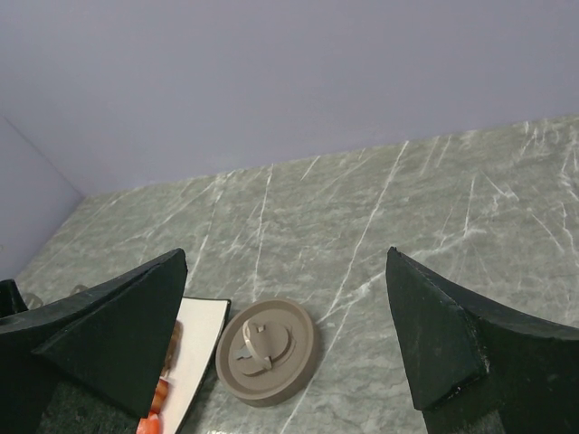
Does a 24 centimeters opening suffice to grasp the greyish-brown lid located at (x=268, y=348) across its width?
Yep.
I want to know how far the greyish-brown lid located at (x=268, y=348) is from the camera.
37.7 centimeters.
